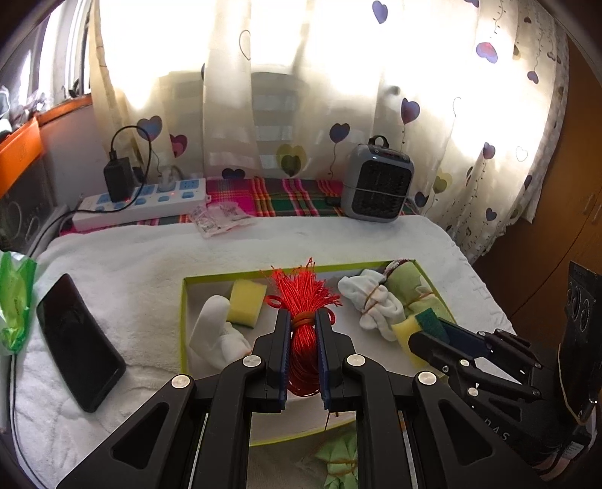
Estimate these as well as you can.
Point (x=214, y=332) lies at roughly 161 mm from the camera.
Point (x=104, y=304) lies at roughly 179 mm from the camera.
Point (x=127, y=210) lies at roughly 281 mm from the camera.
